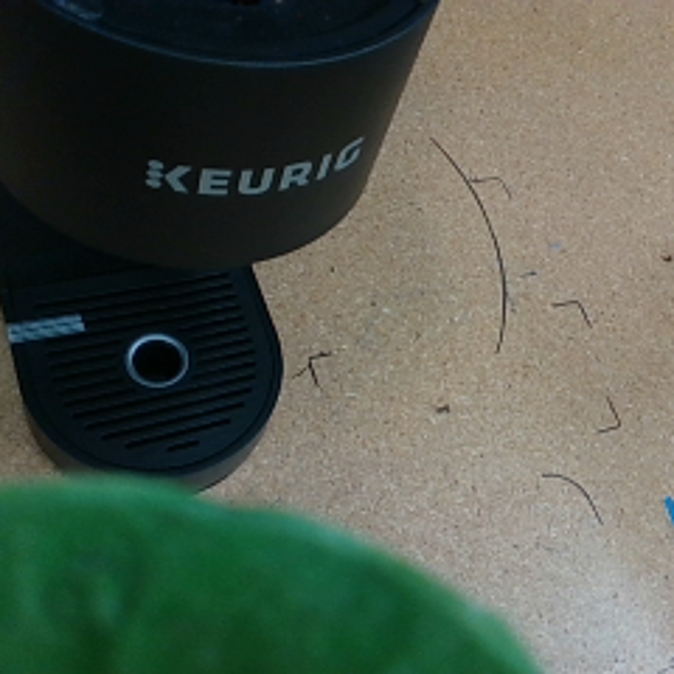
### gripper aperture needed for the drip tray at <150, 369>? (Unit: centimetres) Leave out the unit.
11.4

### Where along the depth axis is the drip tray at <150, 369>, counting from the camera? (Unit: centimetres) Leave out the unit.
40.3

